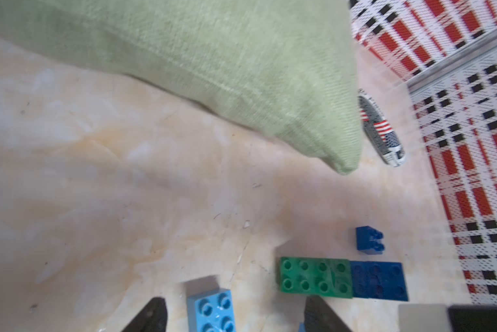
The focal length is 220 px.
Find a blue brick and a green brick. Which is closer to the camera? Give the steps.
Blue brick: at (210, 306), depth ≈ 16.3 cm
Green brick: at (308, 275), depth ≈ 20.8 cm
Compare the depths: 16.3 < 20.8
Closer: blue brick
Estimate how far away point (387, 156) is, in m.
0.420
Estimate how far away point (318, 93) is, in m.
0.153
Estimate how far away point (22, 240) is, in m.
0.135
